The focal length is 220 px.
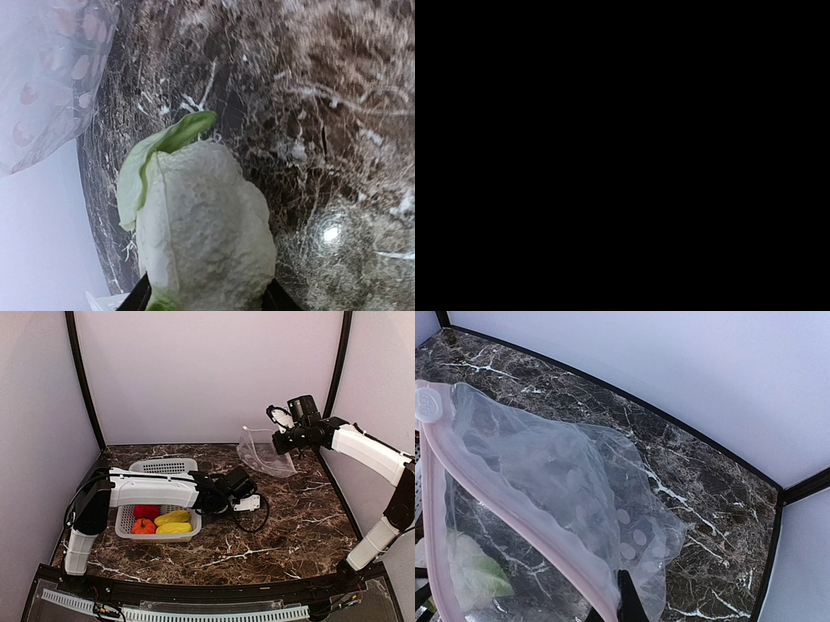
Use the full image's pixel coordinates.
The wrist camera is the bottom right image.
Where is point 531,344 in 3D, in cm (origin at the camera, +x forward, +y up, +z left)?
(47.3, 30.8, 21.4)

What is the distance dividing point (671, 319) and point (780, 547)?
0.549 meters

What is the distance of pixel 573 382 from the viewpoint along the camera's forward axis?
446mm

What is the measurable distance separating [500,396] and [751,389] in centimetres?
48.7

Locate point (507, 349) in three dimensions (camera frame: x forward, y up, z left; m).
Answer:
(0.463, 0.298, 0.276)

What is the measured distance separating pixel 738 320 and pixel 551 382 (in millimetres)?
374

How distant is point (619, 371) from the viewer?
441 mm

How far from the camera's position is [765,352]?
267 mm

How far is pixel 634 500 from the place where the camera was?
36.3cm

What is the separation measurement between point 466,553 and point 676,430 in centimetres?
44.8

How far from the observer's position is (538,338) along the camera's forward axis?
17.74 inches

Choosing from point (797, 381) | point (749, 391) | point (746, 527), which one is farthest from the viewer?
point (746, 527)

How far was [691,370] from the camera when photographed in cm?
36.6

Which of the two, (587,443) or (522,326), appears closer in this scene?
(587,443)

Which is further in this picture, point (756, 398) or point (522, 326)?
point (522, 326)

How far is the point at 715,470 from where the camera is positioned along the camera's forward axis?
0.420 metres

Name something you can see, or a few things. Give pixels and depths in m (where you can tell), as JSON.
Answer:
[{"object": "cauliflower", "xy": [472, 569], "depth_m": 0.266}, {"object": "pinkish zipper", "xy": [513, 512]}]

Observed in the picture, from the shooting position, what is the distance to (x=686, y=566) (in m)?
0.331
